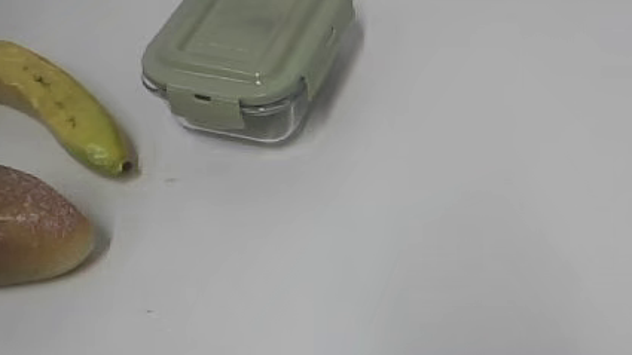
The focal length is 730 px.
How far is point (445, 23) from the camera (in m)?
0.549
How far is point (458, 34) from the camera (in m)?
0.541
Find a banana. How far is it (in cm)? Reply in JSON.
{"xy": [37, 88], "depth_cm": 46.0}
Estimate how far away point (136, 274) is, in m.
0.420
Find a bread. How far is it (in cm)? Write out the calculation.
Location: (2, 223)
Opposite edges: (15, 170), (15, 285)
Span in pixels = 285 − 170 = 115 px
Physical span ≈ 6.2 cm
Distance = focal length × physical span / span in pixels = 730 × 6.2 / 115 = 39.4 cm
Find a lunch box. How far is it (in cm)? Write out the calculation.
Location: (249, 43)
Opposite edges: (179, 6), (326, 80)
Span in pixels = √((326 − 179)² + (80 − 6)²) = 165 px
Physical span ≈ 10.4 cm
Distance = focal length × physical span / span in pixels = 730 × 10.4 / 165 = 46.0 cm
